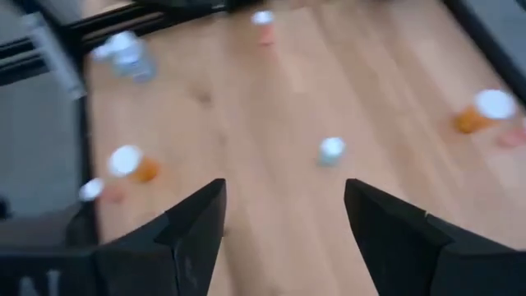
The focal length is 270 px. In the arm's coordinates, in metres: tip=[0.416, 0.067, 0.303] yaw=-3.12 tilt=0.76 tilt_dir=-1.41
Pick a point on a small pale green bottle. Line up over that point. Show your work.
Small pale green bottle: at (330, 150)
Where the gripper would land: (298, 239)
Error right in the picture ≈ 0.050 m
Error up in the picture ≈ 0.114 m
Picture right, in the arm's axes = (cos(yaw), sin(yaw)) = (cos(-3.12), sin(-3.12)) = (-1.000, -0.022)
Picture up, in the arm's axes = (-sin(yaw), cos(yaw)) = (0.022, -1.000)
Move = error right × picture right + error up × picture up = 0.050 × (-1.000, -0.022) + 0.114 × (0.022, -1.000) = (-0.047, -0.115) m
Goal = tip + move = (0.416, 0.067) + (-0.047, -0.115) = (0.369, -0.048) m
Distance to move = √((-0.047)² + (-0.115)²) = 0.124 m
Lined up before the move (within 0.02 m)? 0.124 ≥ 0.02, so no
